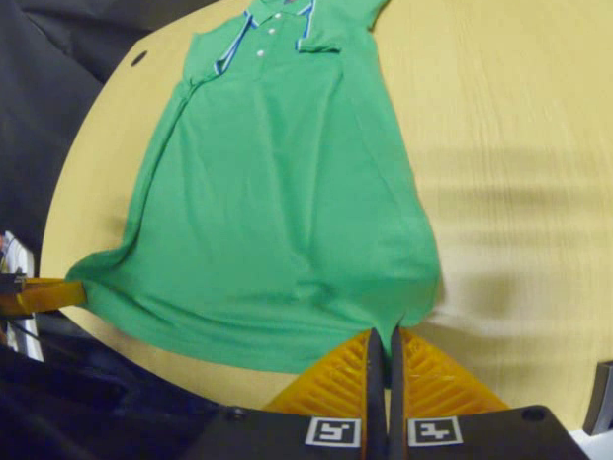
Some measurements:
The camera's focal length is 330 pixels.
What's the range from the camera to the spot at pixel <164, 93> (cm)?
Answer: About 42.9 centimetres.
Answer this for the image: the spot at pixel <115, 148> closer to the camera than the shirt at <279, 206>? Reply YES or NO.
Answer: NO
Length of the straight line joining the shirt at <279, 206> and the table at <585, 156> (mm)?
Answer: Straight line: 250 millimetres.
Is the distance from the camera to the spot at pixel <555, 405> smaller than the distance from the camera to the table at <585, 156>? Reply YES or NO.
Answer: YES
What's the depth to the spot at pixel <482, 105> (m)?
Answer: 0.206 metres.
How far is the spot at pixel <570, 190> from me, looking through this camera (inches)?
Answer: Approximately 6.3 inches.
